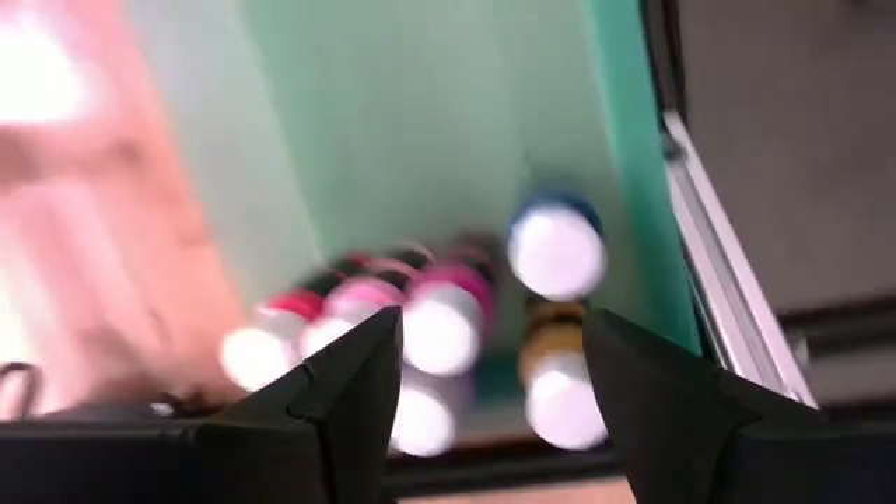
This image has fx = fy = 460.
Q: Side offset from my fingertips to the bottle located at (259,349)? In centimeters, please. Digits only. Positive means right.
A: -8.3
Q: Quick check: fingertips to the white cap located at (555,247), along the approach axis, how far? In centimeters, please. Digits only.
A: 3.5
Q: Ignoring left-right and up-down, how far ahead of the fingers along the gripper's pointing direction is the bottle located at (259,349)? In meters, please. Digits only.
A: 0.052
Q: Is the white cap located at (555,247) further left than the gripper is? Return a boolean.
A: false
